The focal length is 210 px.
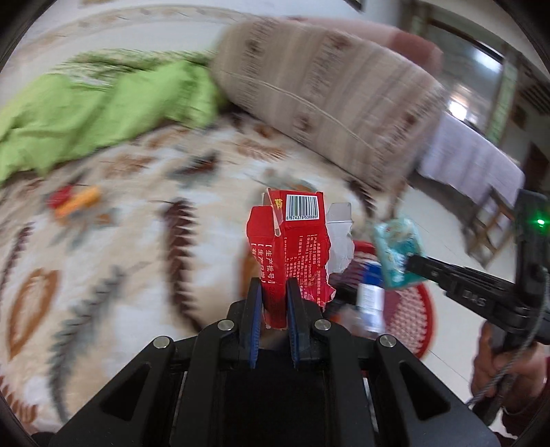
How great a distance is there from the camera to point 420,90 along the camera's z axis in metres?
0.284

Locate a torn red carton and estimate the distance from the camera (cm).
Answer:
[292, 241], 13.0 cm

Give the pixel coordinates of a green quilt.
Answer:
[103, 110]

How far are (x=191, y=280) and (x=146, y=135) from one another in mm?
577

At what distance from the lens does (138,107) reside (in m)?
0.489

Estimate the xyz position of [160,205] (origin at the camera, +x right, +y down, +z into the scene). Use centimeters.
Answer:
(-19.2, -4.1, 31.9)

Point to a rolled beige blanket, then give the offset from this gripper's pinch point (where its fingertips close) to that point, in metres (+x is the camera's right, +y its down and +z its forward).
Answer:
(327,89), offset (0.127, -0.372, 0.289)

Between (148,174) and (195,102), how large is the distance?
0.358 meters

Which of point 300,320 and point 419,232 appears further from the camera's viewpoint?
point 419,232

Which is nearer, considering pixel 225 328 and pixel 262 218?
pixel 225 328

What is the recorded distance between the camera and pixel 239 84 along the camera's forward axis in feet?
1.918

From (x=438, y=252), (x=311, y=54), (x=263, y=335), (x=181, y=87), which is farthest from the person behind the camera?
(x=438, y=252)

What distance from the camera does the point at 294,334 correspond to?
7.3 cm

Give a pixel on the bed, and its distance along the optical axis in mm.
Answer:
(138, 213), 296 mm

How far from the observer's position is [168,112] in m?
0.598

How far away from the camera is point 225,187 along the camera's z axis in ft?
1.234

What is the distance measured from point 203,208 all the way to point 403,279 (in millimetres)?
293

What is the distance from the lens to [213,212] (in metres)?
0.319

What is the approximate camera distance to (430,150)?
1.293m

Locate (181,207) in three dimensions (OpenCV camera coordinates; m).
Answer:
(-0.151, -0.036, 0.320)

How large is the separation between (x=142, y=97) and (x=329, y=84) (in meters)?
0.574
